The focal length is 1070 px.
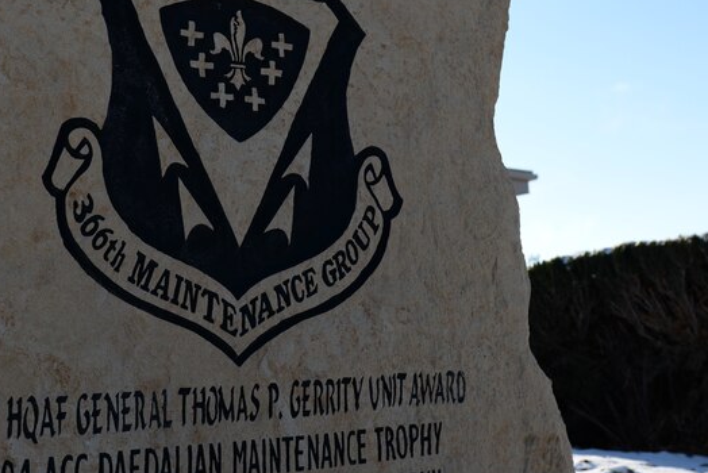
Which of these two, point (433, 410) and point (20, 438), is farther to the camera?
point (433, 410)

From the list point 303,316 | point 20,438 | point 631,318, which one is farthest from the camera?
point 631,318

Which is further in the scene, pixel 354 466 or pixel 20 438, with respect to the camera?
pixel 354 466

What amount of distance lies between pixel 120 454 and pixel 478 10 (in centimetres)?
229

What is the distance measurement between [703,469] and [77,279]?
5.77m

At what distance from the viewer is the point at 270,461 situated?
3.48 m

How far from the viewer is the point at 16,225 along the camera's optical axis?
3118mm

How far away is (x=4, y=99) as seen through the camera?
3.14 m

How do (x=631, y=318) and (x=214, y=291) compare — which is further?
(x=631, y=318)

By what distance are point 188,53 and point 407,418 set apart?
149 cm

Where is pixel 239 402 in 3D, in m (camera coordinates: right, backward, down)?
(-0.37, -3.45, 0.53)

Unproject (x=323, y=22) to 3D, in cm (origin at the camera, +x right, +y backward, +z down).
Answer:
(-11, -384, -78)

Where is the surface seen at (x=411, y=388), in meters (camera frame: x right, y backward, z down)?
(0.20, -3.85, 0.54)

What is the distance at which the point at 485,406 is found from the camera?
404 centimetres

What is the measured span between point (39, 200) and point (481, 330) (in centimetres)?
177

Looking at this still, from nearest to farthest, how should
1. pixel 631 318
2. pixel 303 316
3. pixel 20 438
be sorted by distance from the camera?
pixel 20 438 < pixel 303 316 < pixel 631 318

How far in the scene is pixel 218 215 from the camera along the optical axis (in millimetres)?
3494

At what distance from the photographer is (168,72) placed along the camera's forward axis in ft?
11.3

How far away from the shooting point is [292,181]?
3.68 metres

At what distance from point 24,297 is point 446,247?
63.9 inches

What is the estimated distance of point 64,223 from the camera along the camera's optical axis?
10.5ft

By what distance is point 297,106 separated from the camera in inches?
147

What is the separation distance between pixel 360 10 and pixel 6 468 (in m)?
2.02
